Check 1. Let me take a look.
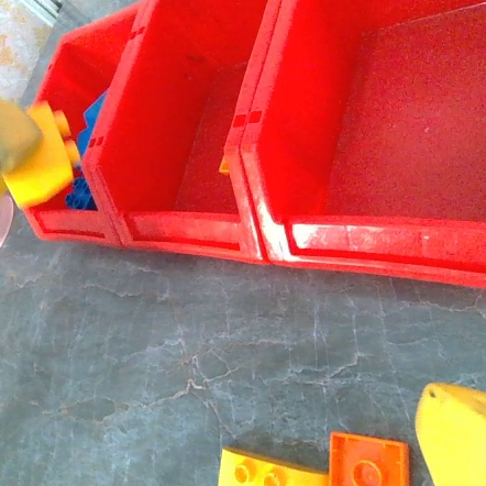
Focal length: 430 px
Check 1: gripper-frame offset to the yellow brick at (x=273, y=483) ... right: 3 cm, down: 11 cm and forward: 6 cm
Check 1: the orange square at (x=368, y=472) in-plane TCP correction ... right: 7 cm and down: 10 cm
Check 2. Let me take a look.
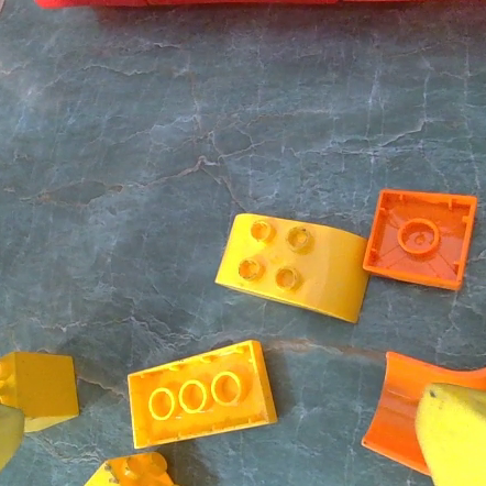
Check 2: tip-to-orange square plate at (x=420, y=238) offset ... right: 8 cm, up: 1 cm and forward: 7 cm
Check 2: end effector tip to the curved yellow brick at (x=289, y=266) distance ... 8 cm
